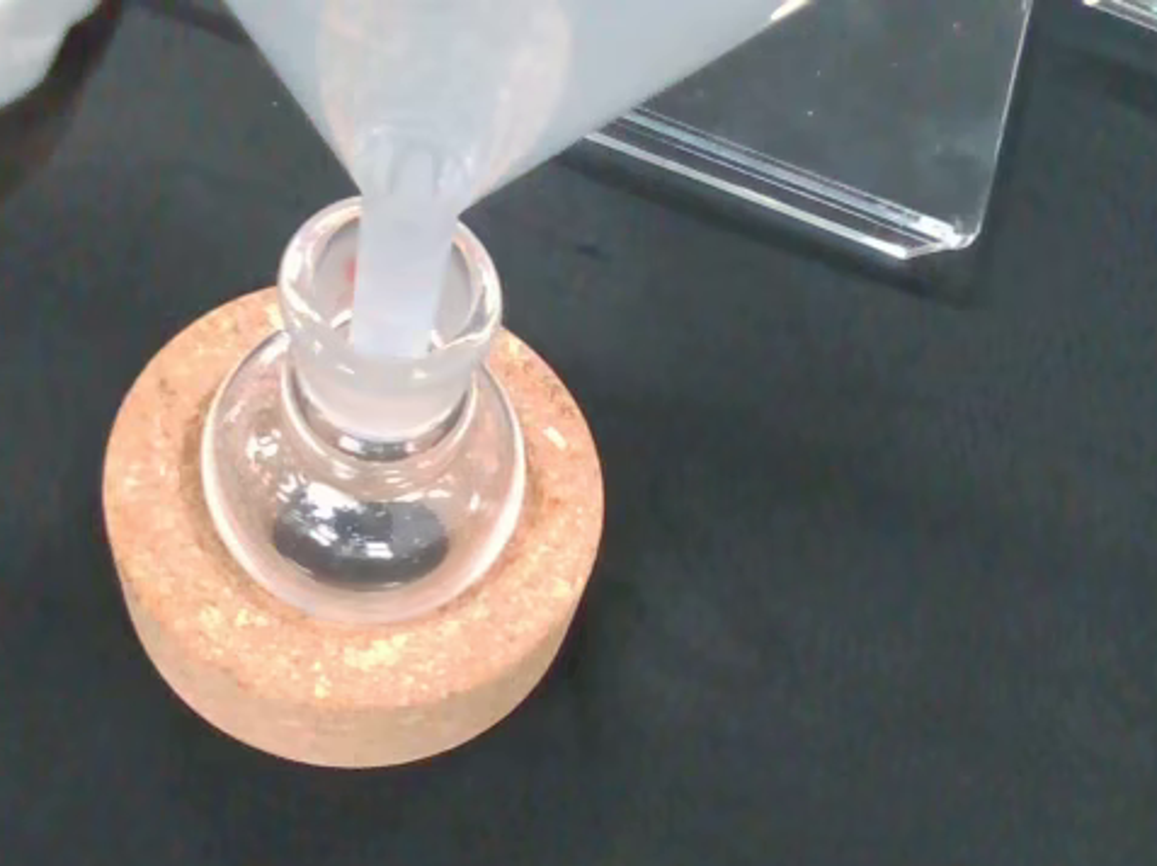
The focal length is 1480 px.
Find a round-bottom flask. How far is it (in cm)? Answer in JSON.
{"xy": [365, 474], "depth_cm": 21.8}
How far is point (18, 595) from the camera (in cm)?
24.6
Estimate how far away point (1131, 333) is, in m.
0.322
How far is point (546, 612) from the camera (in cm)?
23.4
